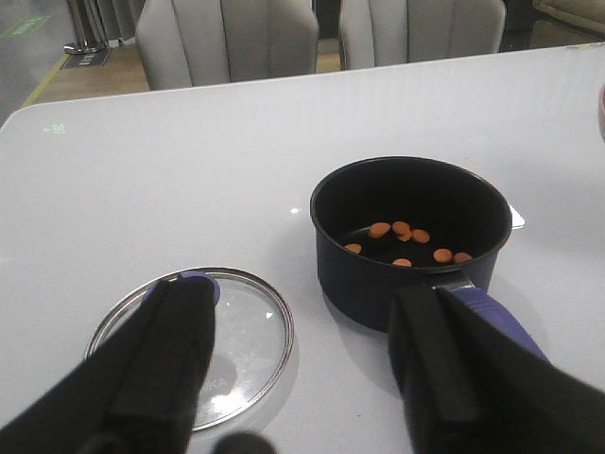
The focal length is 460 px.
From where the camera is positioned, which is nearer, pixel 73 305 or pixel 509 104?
pixel 73 305

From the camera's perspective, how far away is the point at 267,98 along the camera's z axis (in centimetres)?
81.5

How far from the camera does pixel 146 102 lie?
81.3 cm

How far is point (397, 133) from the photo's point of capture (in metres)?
0.693

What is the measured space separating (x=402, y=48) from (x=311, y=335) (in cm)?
113.4

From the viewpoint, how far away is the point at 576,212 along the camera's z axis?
51.9cm

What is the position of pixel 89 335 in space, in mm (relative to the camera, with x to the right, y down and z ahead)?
(-187, 113, 409)

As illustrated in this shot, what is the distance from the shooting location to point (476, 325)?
0.088m

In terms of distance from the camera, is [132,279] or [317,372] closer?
[317,372]

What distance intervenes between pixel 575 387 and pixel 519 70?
3.063 ft

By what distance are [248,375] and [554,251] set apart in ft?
1.064

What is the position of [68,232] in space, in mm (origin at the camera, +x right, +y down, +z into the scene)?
(-265, 30, 528)

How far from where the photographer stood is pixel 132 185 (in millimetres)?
602

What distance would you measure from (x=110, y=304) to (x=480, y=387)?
419 mm

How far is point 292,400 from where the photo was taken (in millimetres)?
350

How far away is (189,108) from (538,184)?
21.54 inches

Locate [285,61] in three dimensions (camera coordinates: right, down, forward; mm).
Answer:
(-47, -391, 1261)

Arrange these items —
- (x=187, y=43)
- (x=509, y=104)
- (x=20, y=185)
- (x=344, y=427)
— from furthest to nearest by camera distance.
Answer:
(x=187, y=43), (x=509, y=104), (x=20, y=185), (x=344, y=427)

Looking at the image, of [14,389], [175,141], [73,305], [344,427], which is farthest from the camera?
[175,141]

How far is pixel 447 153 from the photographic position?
638 mm

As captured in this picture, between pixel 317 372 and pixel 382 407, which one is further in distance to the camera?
pixel 317 372

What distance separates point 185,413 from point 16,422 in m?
0.028

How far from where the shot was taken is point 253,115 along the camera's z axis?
760mm
